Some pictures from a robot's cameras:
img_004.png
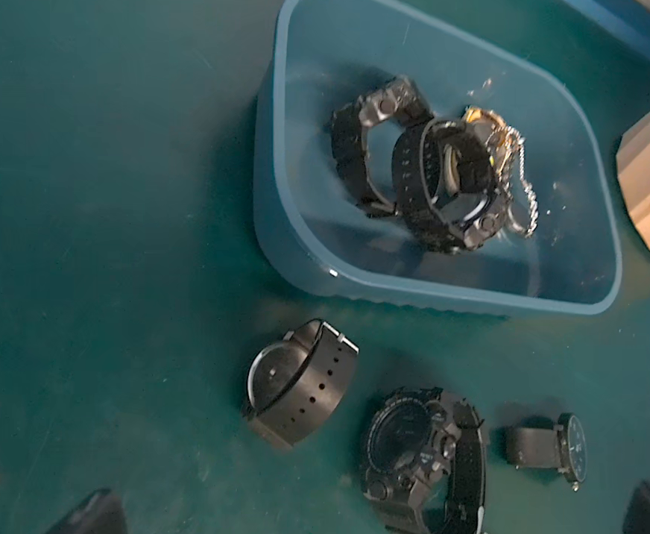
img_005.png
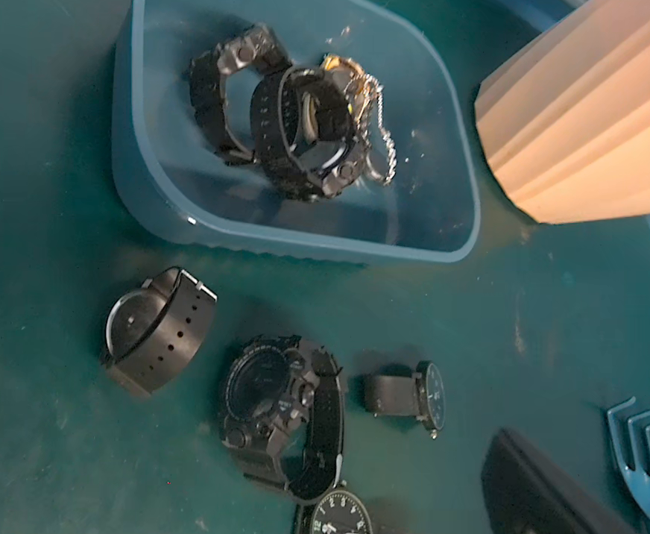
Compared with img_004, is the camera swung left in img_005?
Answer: no
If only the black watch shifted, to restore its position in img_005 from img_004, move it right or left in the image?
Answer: left
